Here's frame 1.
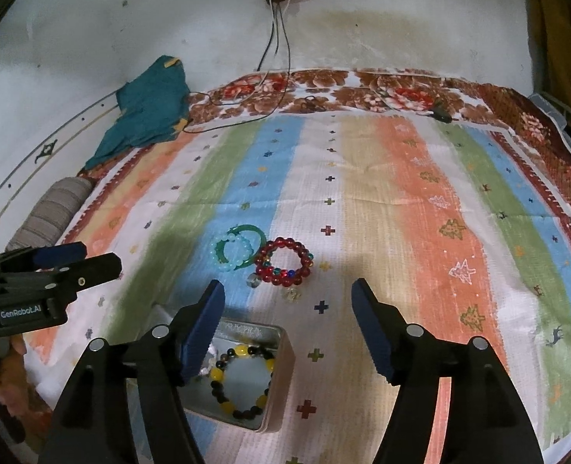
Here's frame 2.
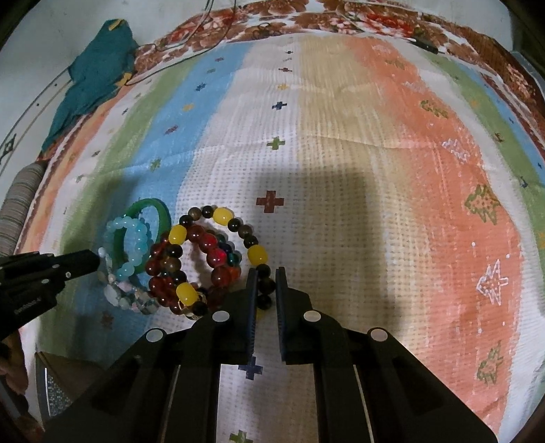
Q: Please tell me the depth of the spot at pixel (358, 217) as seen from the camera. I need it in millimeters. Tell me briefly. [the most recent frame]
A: I'd estimate 139 millimetres.
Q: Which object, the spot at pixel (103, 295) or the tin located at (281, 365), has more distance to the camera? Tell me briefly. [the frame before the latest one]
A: My answer is the spot at pixel (103, 295).
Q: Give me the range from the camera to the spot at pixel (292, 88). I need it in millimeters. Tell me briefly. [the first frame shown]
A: I'd estimate 798 millimetres.
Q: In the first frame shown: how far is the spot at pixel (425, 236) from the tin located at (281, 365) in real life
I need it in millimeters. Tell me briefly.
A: Looks like 256 millimetres.
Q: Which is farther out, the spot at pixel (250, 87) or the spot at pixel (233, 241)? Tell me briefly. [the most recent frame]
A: The spot at pixel (250, 87) is the more distant one.
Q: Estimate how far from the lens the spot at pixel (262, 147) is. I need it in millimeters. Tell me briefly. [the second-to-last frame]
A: About 538 millimetres.
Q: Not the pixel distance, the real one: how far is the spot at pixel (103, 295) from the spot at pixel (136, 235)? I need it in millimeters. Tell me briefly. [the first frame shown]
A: ~135 millimetres
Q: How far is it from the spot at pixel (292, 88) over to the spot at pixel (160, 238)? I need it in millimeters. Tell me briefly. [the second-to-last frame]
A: Close to 745 millimetres.
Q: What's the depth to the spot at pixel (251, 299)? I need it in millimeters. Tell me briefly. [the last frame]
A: Around 91 millimetres.
